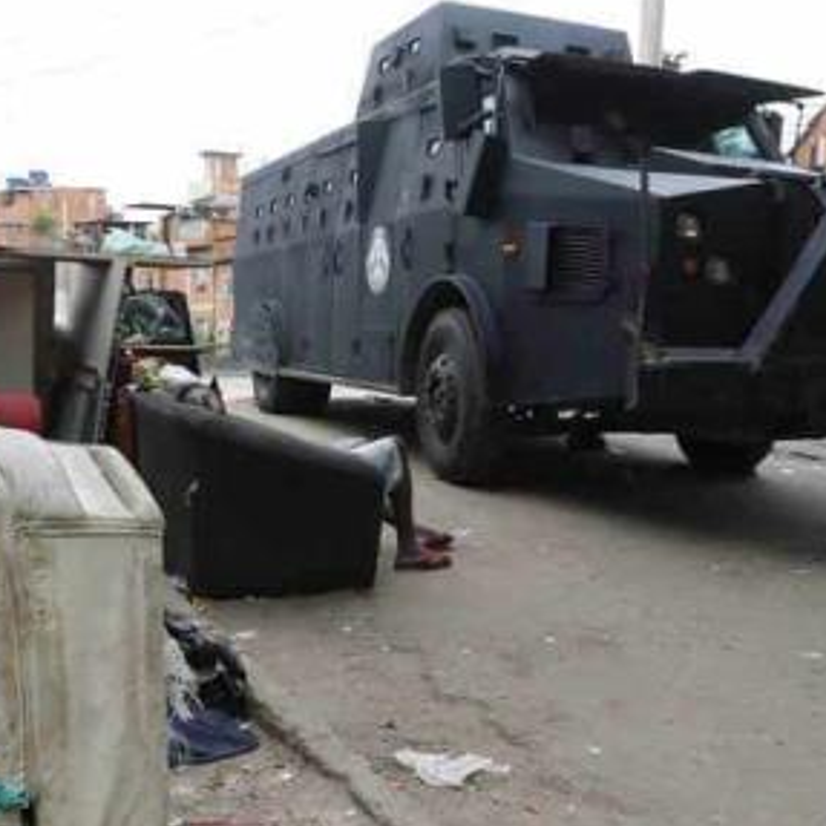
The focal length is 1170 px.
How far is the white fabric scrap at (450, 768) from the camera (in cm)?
328.5
